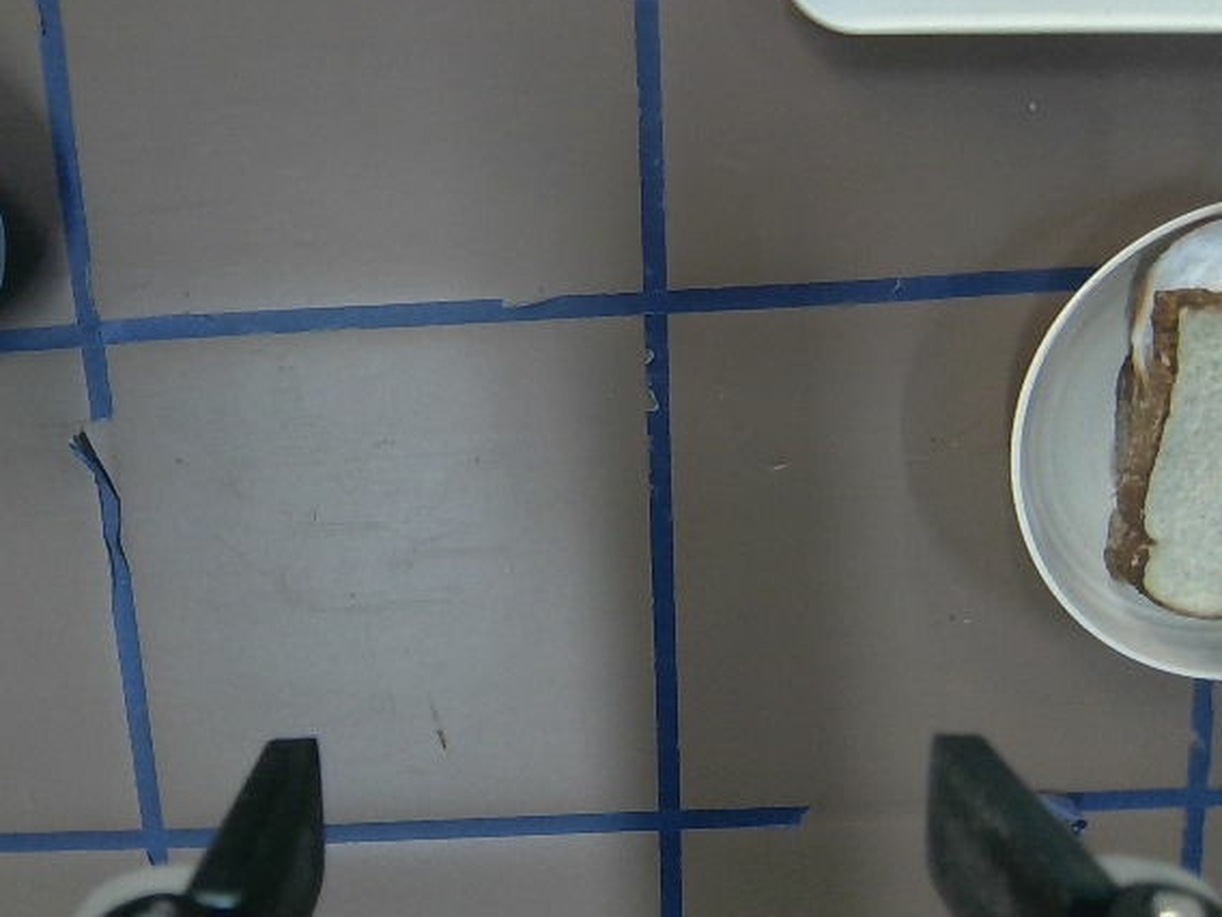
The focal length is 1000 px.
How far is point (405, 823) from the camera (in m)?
0.464
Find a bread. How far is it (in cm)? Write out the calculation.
Pixel: (1167, 519)
Edge pixels: (1163, 257), (1163, 603)
Span in pixels = 603 − 257 = 346 px
Actual span ≈ 14.3 cm
Depth = focal length × actual span ÷ span in pixels = 1000 × 14.3 ÷ 346 = 41.3 cm
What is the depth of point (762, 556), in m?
0.438
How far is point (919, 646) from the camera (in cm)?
44.4
